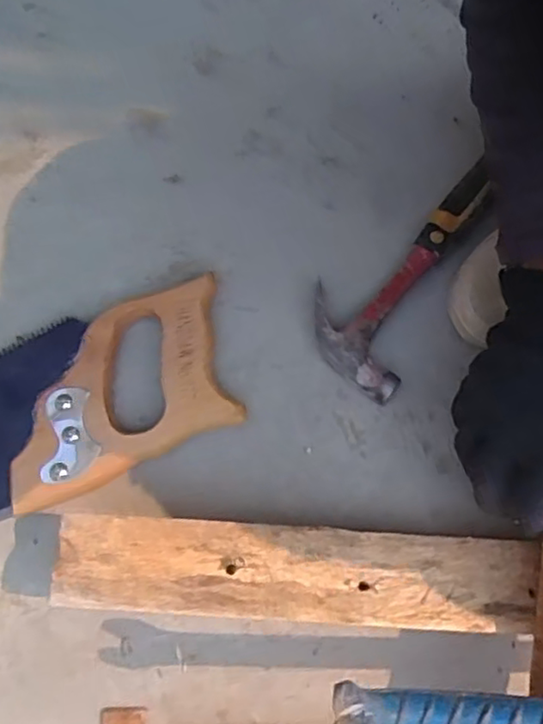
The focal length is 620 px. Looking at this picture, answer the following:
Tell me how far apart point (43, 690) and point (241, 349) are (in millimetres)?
264

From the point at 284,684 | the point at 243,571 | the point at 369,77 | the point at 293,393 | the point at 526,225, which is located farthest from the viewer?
the point at 369,77

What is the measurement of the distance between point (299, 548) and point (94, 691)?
17.2 cm

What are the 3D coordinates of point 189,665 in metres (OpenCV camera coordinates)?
(-0.054, 0.200, 0.453)

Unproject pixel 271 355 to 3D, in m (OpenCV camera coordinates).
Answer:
(0.000, -0.008, 0.502)

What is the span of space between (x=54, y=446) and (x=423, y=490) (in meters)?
0.269

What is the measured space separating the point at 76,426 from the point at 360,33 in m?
0.449

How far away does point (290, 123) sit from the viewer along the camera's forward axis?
1.811 feet

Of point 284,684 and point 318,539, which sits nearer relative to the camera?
point 318,539

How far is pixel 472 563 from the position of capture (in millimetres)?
412

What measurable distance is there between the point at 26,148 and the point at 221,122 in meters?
0.176

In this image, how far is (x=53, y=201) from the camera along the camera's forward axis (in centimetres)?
53.1

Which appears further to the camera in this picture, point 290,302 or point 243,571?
point 290,302

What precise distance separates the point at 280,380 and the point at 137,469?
12.5 cm

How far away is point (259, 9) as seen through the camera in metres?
0.584

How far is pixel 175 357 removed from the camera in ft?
1.556

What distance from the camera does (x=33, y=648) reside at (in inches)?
17.92

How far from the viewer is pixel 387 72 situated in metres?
0.563

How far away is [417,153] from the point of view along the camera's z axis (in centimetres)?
53.9

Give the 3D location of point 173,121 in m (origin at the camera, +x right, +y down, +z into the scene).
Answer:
(-0.088, -0.220, 0.549)

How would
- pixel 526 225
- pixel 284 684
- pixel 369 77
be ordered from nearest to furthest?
1. pixel 526 225
2. pixel 284 684
3. pixel 369 77

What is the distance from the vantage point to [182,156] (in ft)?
1.773

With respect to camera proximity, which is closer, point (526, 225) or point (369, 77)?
point (526, 225)
